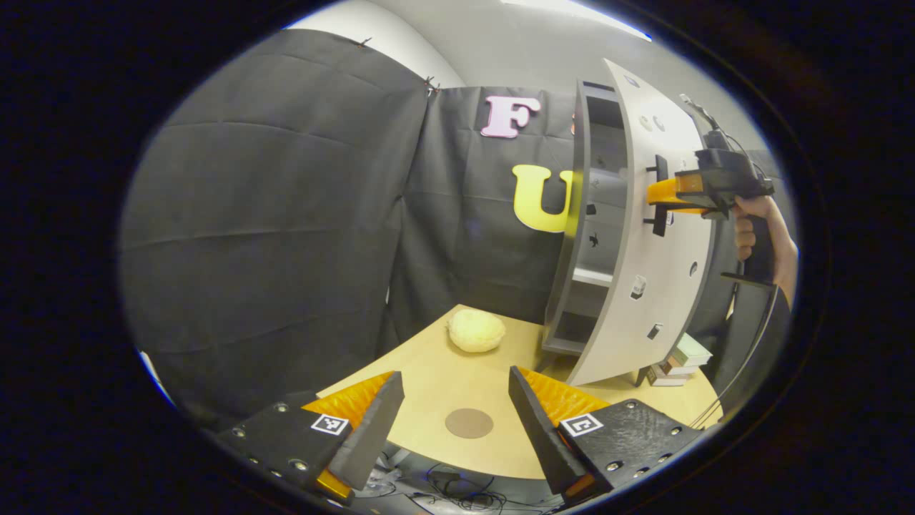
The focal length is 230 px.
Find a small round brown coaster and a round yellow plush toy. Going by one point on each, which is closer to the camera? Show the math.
Small round brown coaster: pixel (468, 423), depth ≈ 38.4 cm
Round yellow plush toy: pixel (475, 326), depth ≈ 68.9 cm
Compare the depths: 38.4 < 68.9
Closer to the camera: small round brown coaster
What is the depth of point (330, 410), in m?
0.08
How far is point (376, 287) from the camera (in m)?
1.06
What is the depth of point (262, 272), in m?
0.58
